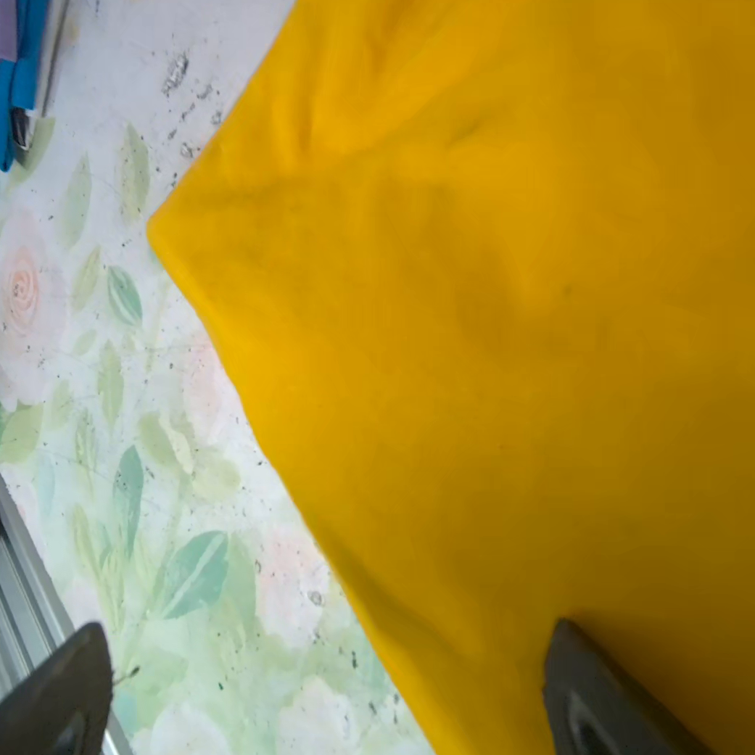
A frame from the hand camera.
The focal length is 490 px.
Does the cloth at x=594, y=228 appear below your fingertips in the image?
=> no
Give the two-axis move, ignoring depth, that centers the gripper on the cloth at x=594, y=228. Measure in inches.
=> right by 2.0 / up by 2.7
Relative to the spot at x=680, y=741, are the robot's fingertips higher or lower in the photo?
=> higher
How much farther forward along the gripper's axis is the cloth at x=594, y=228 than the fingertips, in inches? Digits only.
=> 1.2
